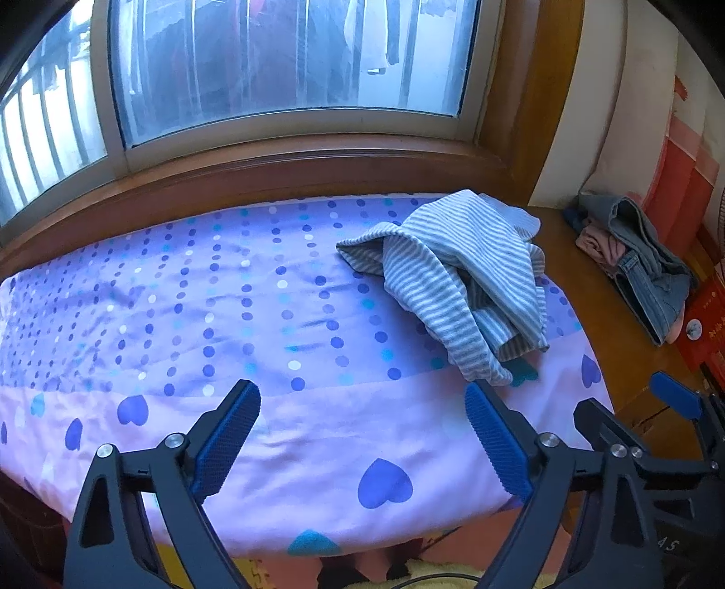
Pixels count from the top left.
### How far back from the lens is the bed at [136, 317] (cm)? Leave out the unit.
26.1

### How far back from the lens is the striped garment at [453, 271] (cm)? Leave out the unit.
20.9

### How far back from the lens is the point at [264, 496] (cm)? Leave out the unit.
16.6

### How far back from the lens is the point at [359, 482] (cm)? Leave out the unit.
17.5

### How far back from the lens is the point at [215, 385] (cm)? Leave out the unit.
22.4

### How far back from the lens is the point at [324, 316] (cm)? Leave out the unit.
26.7

